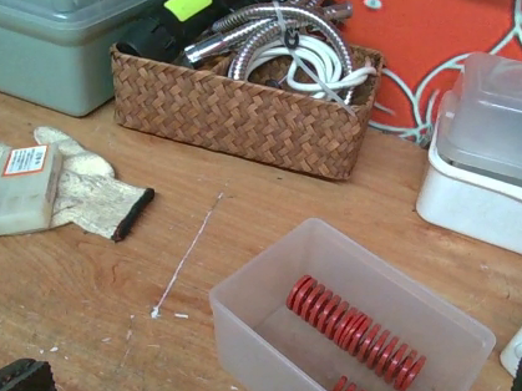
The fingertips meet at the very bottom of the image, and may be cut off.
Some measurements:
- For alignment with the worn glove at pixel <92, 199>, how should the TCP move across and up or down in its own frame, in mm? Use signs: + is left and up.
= +168, -106
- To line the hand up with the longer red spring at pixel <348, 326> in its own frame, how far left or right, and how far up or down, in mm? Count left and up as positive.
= -43, -147
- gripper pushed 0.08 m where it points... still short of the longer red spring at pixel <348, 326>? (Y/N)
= Y
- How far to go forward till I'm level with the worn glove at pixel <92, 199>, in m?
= 0.305
